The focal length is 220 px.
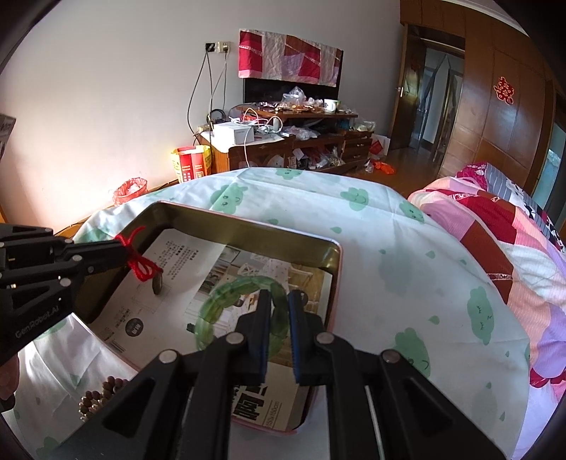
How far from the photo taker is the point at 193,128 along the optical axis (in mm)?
1232

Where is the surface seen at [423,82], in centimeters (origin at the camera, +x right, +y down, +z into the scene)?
(248.3, -266.4, 224.4)

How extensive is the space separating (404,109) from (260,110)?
2530 millimetres

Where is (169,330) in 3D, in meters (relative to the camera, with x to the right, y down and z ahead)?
(-0.087, 0.073, 0.151)

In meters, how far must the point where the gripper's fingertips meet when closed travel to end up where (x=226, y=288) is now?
0.03

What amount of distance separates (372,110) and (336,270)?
2.64 m

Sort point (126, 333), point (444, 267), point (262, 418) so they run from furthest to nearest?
1. point (444, 267)
2. point (126, 333)
3. point (262, 418)

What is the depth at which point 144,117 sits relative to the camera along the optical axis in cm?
99.2

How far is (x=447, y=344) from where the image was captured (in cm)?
13.8

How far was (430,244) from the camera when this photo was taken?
9.10 inches

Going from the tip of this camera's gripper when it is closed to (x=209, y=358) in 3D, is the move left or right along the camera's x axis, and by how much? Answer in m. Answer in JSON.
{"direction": "left", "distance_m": 0.025}

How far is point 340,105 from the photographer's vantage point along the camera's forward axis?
4.726ft

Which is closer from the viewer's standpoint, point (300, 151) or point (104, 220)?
point (104, 220)

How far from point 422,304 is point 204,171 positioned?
1.29 metres

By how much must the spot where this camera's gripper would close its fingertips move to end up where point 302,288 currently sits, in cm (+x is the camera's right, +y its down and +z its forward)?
(2.3, 0.6, 6.0)

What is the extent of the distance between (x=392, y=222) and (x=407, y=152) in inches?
140.32

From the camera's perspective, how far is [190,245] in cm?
22.0

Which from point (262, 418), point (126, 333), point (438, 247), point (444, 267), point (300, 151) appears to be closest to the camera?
point (262, 418)

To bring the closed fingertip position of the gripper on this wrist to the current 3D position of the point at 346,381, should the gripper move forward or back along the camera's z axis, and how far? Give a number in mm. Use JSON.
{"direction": "back", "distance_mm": 74}

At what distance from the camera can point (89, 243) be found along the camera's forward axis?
4.30 inches

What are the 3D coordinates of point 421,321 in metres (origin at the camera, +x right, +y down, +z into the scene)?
(0.137, 0.076, 0.161)

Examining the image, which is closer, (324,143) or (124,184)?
(124,184)

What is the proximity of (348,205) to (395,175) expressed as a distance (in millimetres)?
2150

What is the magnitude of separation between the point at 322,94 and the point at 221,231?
1758mm

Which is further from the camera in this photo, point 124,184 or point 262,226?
point 124,184

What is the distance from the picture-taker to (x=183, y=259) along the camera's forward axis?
0.21 meters

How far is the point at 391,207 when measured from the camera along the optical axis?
0.944ft
